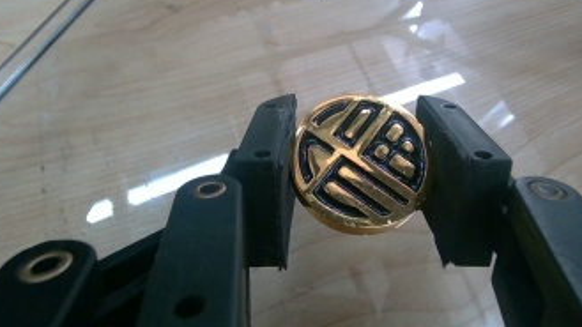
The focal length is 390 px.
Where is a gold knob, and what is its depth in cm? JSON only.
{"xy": [358, 165], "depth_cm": 9.1}
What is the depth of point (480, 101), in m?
0.17
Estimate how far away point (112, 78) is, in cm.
17.5
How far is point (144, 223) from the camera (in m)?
0.14
